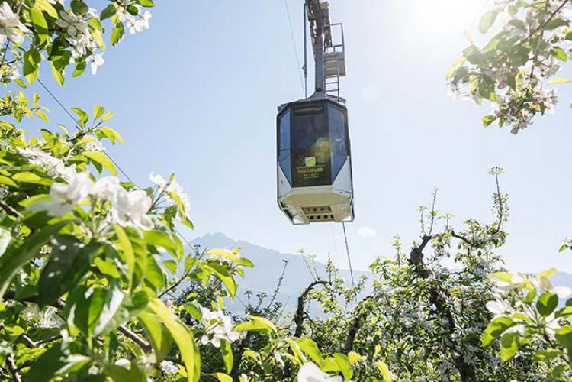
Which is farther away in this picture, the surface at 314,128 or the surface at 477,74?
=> surface at 314,128
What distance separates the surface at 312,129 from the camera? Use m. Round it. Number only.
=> 3.1
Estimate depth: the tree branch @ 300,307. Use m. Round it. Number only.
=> 2.9
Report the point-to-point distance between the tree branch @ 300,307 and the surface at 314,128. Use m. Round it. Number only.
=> 1.1
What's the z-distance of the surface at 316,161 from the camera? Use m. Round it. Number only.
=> 3.0
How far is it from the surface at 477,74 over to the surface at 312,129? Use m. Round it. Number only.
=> 2.0
